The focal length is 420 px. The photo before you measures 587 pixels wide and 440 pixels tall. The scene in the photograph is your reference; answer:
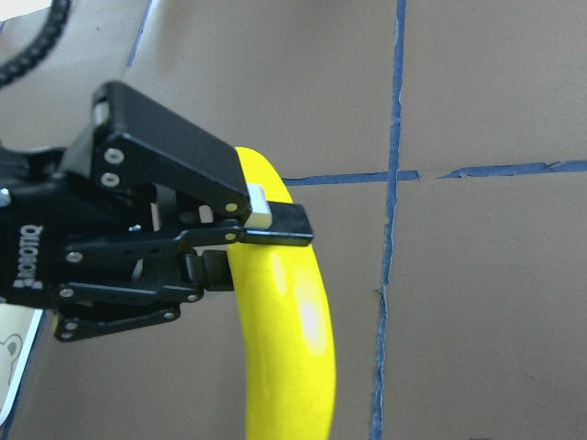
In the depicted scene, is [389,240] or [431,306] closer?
[431,306]

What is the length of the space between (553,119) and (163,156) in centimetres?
35.0

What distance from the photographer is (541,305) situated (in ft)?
1.021

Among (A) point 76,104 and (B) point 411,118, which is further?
(A) point 76,104

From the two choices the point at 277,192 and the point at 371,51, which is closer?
the point at 277,192

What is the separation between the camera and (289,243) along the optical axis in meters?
0.186

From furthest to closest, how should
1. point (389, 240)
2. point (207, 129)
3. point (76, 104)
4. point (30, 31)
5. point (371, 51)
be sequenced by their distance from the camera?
point (30, 31), point (76, 104), point (207, 129), point (371, 51), point (389, 240)

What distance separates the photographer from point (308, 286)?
182mm

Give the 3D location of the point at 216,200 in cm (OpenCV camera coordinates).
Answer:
(-2.9, -0.7, 15.7)

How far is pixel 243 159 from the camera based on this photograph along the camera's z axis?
0.205 m

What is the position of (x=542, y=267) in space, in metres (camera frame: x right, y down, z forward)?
(0.188, 0.037, 0.320)

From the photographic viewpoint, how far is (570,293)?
307mm

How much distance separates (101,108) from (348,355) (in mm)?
283

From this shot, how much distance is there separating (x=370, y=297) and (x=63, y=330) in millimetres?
247

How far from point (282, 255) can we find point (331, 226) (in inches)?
8.65

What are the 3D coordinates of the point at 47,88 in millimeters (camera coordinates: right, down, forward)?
(-405, -213, 692)

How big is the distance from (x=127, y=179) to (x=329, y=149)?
314mm

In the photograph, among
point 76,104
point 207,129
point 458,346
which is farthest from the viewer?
point 76,104

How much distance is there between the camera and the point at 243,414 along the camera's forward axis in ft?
1.198

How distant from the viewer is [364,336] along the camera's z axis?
1.151 feet

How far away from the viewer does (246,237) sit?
0.583 feet

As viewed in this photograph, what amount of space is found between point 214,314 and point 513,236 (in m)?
0.275

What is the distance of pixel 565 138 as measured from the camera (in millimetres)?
349
